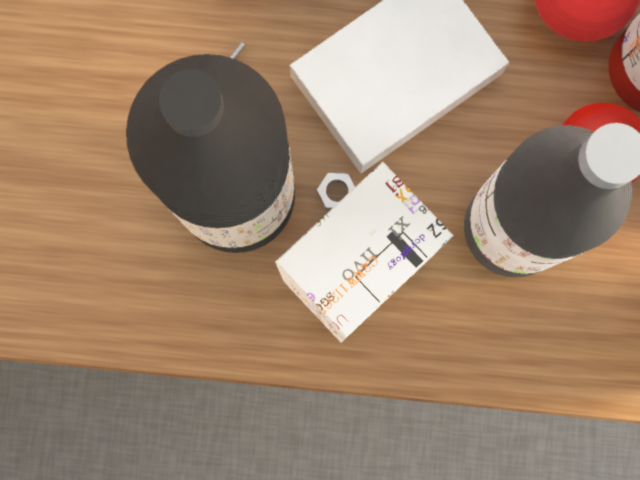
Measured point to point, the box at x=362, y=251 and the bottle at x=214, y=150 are 14 cm apart.
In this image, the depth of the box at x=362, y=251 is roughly 70 cm.
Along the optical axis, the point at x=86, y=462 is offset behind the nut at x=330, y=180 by 74 cm.
